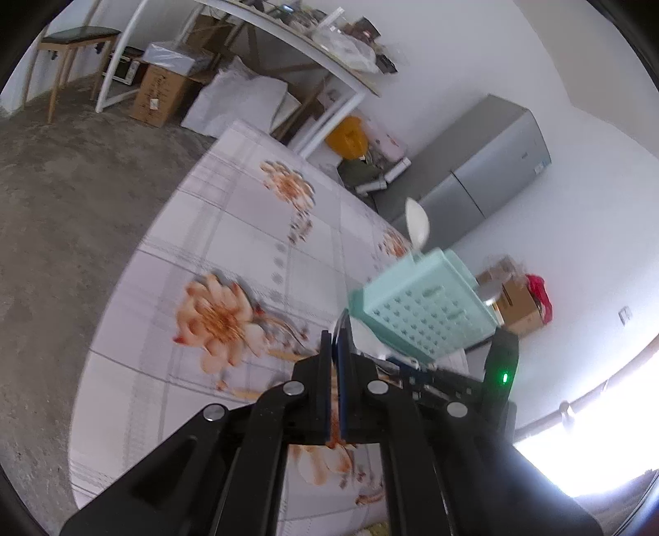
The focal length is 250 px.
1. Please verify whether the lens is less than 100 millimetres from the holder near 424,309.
No
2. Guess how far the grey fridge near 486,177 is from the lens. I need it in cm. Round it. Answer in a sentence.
Relative to the camera, the grey fridge near 486,177 sits at a depth of 157 centimetres.
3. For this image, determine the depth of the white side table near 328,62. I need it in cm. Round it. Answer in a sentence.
The estimated depth of the white side table near 328,62 from the camera is 65 centimetres.
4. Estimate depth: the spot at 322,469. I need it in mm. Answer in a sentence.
Looking through the camera, the spot at 322,469 is about 175 millimetres away.
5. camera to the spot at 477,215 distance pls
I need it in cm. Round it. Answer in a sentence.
From the viewpoint of this photo, the spot at 477,215 is 183 centimetres away.
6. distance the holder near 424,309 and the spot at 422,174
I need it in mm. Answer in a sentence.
A straight line from the holder near 424,309 to the spot at 422,174 would be 1906 millimetres long.
